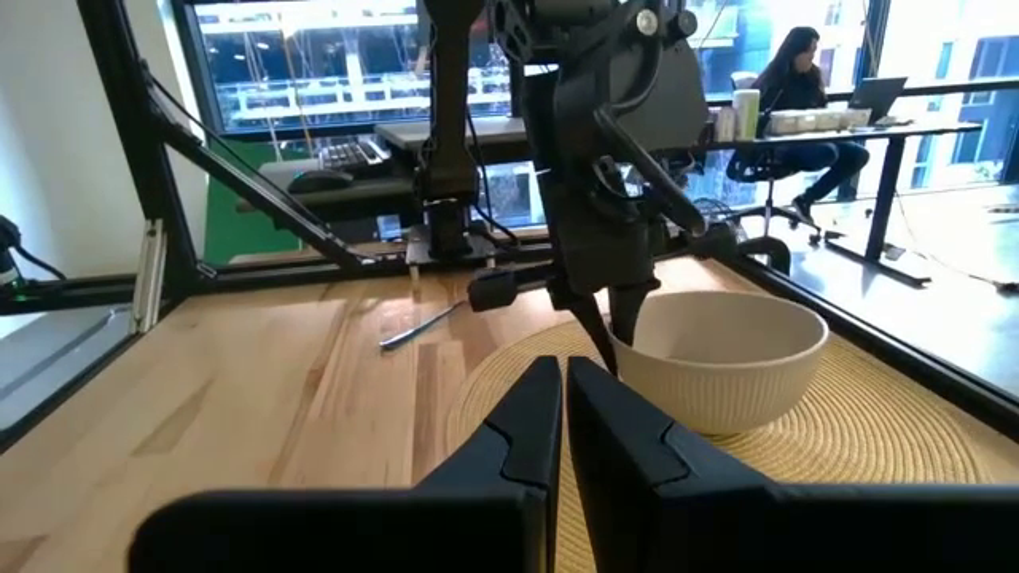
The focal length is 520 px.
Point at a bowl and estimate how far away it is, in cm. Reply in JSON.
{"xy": [749, 374], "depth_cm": 30.0}
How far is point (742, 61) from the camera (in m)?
3.348
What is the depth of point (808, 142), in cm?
241.7
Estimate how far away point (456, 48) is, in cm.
55.8
